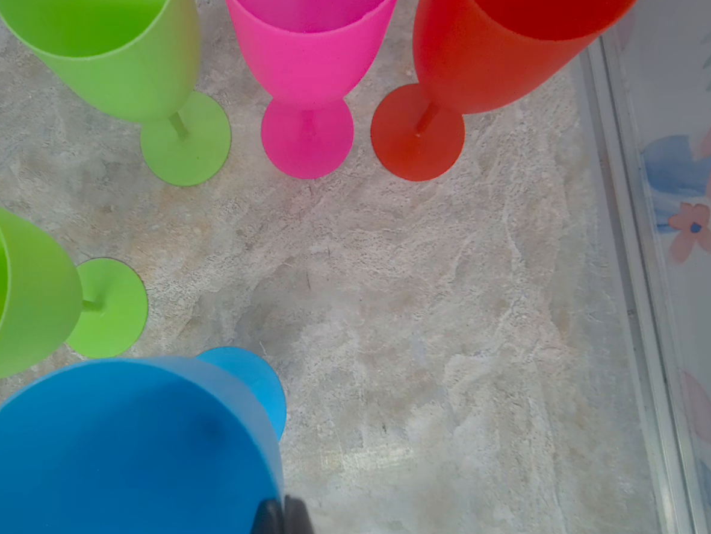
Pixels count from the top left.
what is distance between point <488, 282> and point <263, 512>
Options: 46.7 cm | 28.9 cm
28.9 cm
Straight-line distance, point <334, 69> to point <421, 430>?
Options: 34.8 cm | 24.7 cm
24.7 cm
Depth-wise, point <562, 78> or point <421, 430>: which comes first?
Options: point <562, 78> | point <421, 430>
point <421, 430>
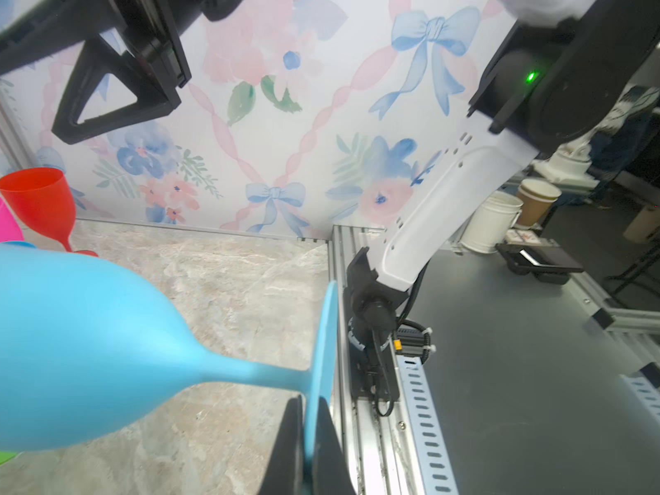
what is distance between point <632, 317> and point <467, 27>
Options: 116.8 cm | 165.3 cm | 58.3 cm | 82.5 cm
58.3 cm
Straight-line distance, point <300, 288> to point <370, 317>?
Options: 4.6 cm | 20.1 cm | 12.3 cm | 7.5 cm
20.1 cm
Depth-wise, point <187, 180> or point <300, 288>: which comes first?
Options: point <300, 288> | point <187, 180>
point <300, 288>
